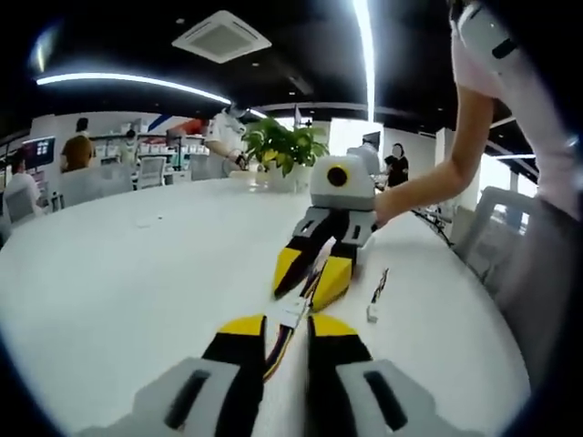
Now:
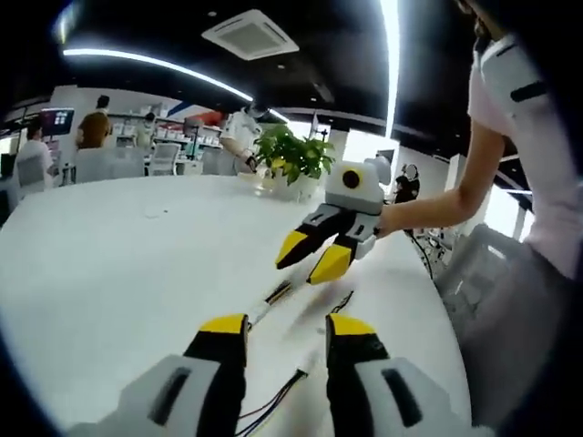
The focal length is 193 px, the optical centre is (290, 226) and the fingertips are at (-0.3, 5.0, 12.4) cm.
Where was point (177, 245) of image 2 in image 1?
[177, 251]
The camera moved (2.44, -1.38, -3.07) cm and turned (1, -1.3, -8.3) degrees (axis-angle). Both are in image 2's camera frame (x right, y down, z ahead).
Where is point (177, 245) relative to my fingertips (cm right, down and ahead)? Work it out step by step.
In image 1: (177, 251)
Lens distortion: too large to triangulate
Depth by eye ~ 25.7 cm
Right of the camera ~ -17.4 cm
Down from the camera ~ 2.9 cm
Offset = (right, down, depth) - fingertips = (-17.4, 2.9, 25.7) - (-0.3, 5.0, 12.4) = (-17.1, -2.1, 13.3) cm
Between the fingers? no
